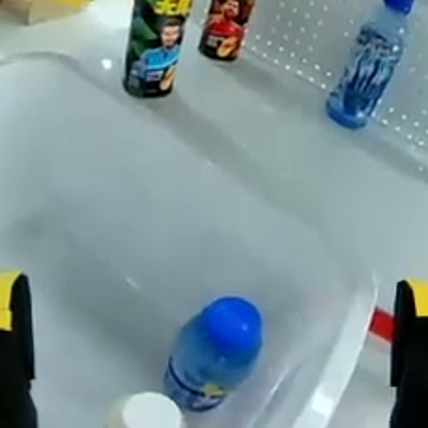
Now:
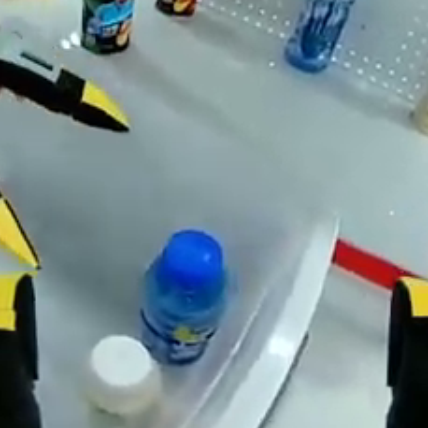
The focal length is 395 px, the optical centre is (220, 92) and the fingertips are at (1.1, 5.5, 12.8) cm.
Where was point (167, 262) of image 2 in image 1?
[202, 321]
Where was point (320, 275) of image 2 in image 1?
[357, 345]
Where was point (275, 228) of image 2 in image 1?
[309, 288]
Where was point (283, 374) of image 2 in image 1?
out of view
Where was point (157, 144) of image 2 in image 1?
[199, 200]
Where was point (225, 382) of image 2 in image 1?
out of view
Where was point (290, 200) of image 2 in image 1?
[327, 261]
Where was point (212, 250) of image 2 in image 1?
[250, 315]
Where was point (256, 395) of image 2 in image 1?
out of view
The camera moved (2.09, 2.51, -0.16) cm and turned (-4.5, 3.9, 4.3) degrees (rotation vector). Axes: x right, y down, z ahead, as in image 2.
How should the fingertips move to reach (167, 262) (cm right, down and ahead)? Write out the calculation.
In image 1: (202, 321)
Lens distortion: too large to triangulate
Depth: about 24.1 cm
Right of the camera: about -3.5 cm
Down from the camera: about 11.2 cm
Offset = (right, down, depth) - fingertips = (-3.5, 11.2, 24.1) - (1.1, 5.5, 12.8) = (-4.6, 5.7, 11.3) cm
Would closing now pinch that exact spot? no
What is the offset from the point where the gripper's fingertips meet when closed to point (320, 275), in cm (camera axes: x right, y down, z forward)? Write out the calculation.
In image 1: (357, 345)
Lens distortion: too large to triangulate
Depth: about 22.9 cm
Right of the camera: about 6.4 cm
Down from the camera: about 11.8 cm
Offset = (right, down, depth) - fingertips = (6.4, 11.8, 22.9) - (1.1, 5.5, 12.8) = (5.3, 6.3, 10.1) cm
Would closing now pinch that exact spot? no
